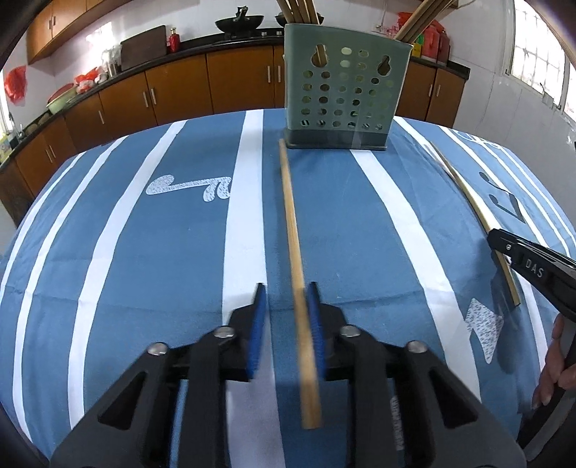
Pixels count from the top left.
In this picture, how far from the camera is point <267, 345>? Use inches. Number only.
4.4
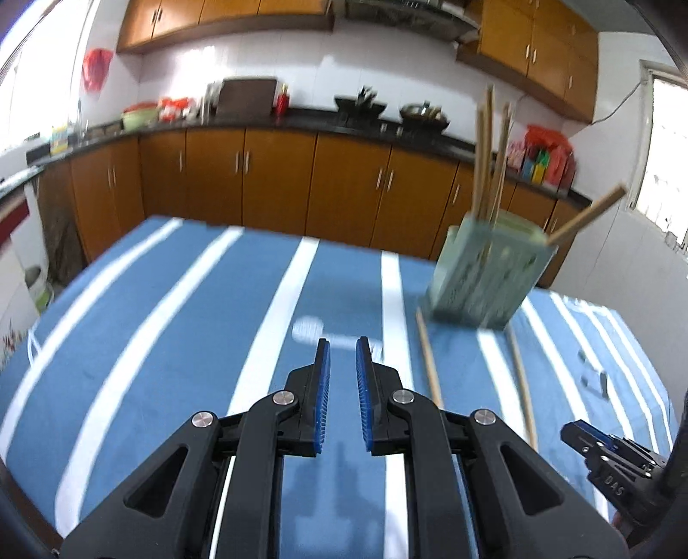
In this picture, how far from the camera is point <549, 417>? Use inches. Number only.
8.3
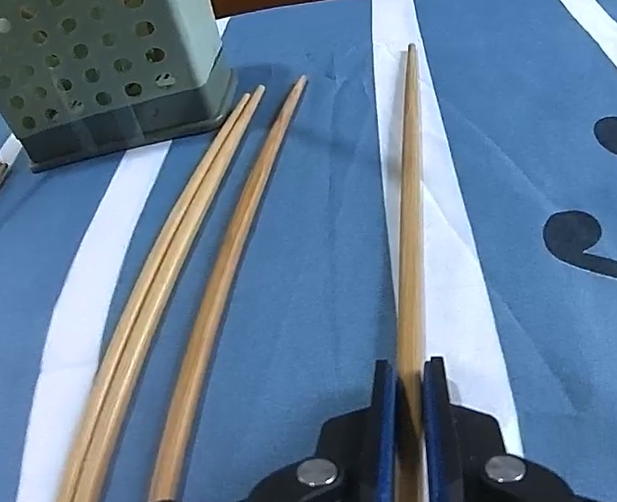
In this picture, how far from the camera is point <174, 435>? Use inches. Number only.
5.3
